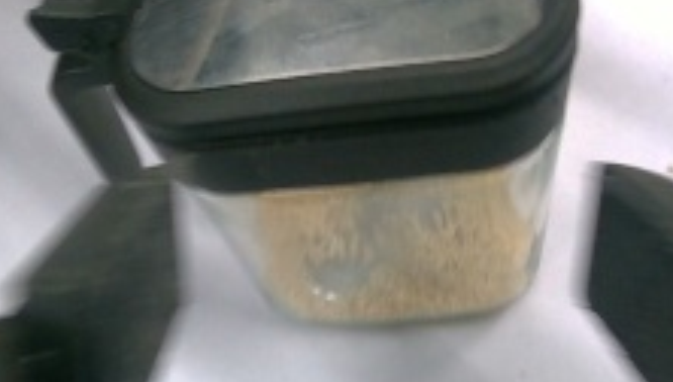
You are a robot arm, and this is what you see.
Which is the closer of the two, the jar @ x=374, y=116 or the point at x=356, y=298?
the jar @ x=374, y=116
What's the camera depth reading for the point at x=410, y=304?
155 mm
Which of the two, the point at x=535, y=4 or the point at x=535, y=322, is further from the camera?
the point at x=535, y=322
